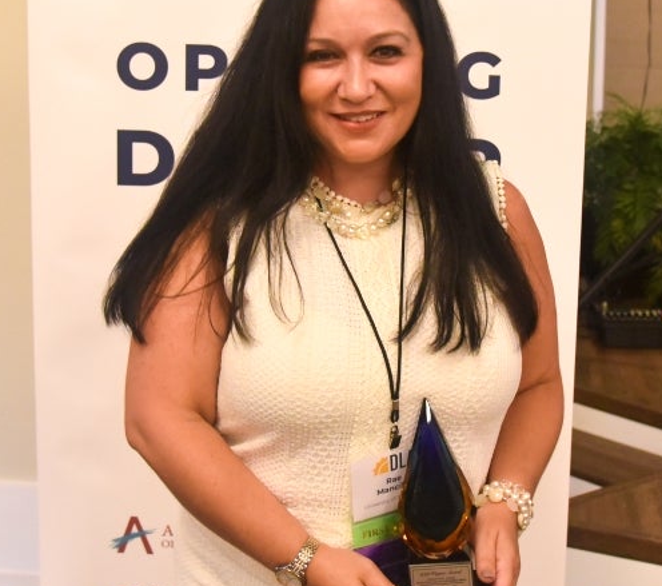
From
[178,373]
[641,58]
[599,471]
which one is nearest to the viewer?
[178,373]

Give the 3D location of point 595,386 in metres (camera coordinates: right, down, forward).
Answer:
(0.70, 0.25, 2.77)

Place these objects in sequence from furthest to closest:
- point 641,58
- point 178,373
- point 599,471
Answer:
point 641,58 > point 599,471 > point 178,373

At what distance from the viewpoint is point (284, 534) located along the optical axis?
3.62 ft

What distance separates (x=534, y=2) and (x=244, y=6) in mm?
464

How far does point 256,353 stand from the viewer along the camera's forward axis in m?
1.12

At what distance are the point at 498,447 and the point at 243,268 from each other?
40cm

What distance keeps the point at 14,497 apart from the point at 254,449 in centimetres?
175

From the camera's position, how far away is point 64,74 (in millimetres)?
1751

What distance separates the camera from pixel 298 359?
43.9 inches

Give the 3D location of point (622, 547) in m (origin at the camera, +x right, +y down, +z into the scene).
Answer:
(0.55, 0.48, 1.98)

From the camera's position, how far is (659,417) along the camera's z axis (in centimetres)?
262

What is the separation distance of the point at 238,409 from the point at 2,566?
1.87 m

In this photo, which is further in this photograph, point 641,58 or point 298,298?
point 641,58

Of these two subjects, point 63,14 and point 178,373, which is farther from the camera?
point 63,14

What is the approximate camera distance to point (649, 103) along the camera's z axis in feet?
14.3

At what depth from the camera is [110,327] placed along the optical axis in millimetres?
1805

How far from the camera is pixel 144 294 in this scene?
1.16m

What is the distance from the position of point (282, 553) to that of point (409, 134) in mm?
486

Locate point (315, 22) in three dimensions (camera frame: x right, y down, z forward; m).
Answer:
(-0.02, -0.28, 1.10)

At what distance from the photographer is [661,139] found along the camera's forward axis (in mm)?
3159

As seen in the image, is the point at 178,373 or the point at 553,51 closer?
the point at 178,373

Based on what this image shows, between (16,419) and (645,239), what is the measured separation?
1.64m
